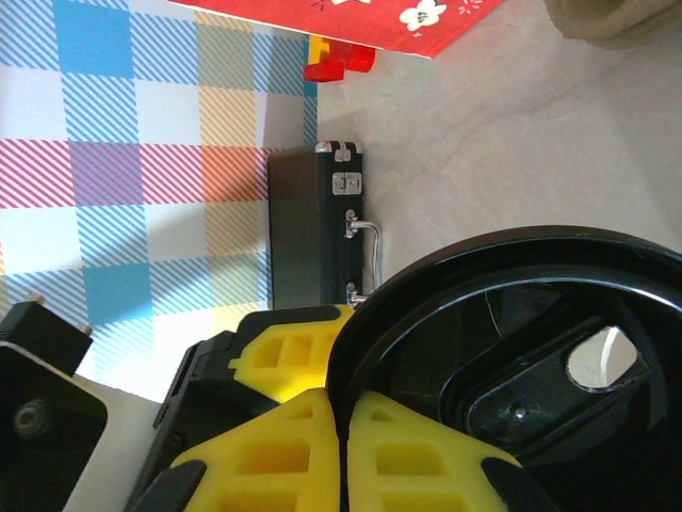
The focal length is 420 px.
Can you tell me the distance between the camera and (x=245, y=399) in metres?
0.146

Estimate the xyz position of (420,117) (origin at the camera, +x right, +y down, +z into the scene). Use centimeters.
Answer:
(9.0, -14.9, 44.7)

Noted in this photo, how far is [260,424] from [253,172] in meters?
0.649

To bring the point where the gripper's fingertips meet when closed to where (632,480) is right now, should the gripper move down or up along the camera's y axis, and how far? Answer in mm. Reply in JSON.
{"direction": "down", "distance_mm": 20}

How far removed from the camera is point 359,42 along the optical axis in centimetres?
37.7

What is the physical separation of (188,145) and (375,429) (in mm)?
635

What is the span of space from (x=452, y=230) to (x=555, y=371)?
0.329 metres

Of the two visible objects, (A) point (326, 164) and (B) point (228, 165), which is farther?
(B) point (228, 165)

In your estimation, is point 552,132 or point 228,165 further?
point 228,165

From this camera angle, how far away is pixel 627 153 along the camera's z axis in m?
0.277

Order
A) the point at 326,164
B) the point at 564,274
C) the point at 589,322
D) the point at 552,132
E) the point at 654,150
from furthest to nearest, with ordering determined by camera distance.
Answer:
the point at 326,164
the point at 552,132
the point at 654,150
the point at 589,322
the point at 564,274

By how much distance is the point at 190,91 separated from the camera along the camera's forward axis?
620mm

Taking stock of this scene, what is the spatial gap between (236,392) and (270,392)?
0.048 feet

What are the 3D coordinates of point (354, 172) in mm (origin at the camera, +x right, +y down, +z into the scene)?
(23, -108, 530)

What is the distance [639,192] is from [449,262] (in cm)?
26.9

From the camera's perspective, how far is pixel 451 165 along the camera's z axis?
0.415m

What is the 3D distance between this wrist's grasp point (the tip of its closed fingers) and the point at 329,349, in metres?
0.033

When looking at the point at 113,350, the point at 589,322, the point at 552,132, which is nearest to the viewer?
the point at 589,322

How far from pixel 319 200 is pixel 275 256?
0.605 feet

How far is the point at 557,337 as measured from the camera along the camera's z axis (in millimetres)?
100

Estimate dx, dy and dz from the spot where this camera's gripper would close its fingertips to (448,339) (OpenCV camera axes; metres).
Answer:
(0.026, -0.015, 0.008)

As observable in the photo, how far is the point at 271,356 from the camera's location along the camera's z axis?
138mm

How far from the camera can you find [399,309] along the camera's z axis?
0.081 m

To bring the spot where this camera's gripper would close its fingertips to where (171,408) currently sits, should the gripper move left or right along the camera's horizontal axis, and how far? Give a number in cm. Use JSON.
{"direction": "left", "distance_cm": 5.8}

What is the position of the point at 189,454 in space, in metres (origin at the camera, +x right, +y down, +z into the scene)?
(-0.023, 0.031, 0.065)

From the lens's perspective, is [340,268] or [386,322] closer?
[386,322]

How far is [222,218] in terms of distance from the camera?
67.4cm
